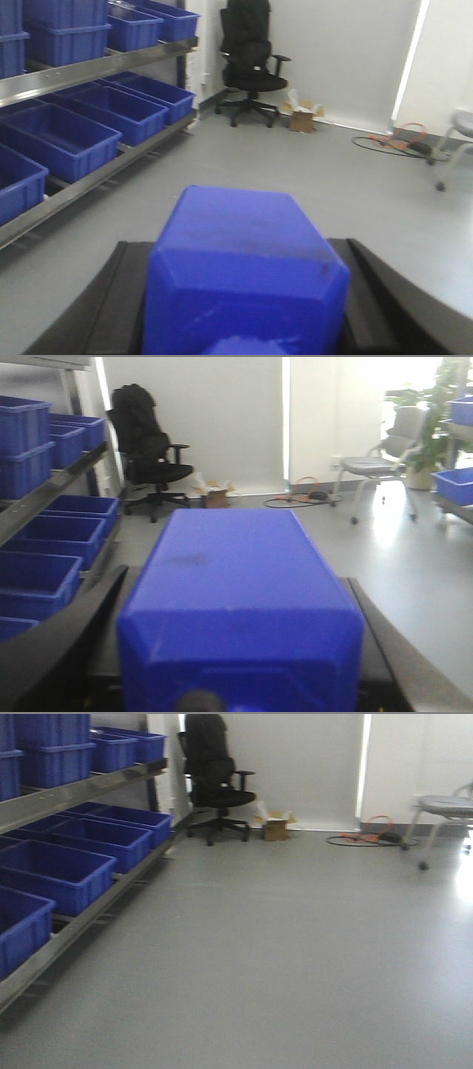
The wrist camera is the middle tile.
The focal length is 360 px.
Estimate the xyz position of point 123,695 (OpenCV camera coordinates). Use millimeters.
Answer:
(-21, 35, 74)

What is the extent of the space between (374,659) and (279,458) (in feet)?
11.541

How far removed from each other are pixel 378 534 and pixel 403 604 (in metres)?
0.854

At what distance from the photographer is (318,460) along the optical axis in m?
3.474

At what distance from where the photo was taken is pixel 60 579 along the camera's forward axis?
1637 mm

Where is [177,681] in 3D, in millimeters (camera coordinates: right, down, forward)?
(-8, 27, 62)

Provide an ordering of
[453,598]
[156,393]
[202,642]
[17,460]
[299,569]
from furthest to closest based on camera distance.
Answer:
[156,393] → [453,598] → [17,460] → [299,569] → [202,642]

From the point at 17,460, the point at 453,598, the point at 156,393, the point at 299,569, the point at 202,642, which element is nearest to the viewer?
the point at 202,642

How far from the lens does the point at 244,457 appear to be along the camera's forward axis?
3.476 m

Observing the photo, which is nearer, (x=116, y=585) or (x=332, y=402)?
(x=116, y=585)

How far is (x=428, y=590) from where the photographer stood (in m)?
1.956

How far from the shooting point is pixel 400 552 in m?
2.362

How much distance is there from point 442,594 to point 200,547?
2.170 meters

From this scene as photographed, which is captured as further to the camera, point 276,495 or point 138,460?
point 276,495

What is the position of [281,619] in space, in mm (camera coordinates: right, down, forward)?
(10, 19, 68)

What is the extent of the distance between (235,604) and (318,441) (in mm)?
3538

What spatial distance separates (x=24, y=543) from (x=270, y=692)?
195.0 cm

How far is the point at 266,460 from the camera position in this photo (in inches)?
137.86

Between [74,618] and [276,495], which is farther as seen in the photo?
[276,495]

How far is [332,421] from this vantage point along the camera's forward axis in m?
3.384

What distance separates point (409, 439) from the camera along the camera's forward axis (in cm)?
280.2

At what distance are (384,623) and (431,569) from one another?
237.2cm

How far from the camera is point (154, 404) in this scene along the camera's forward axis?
124.39 inches
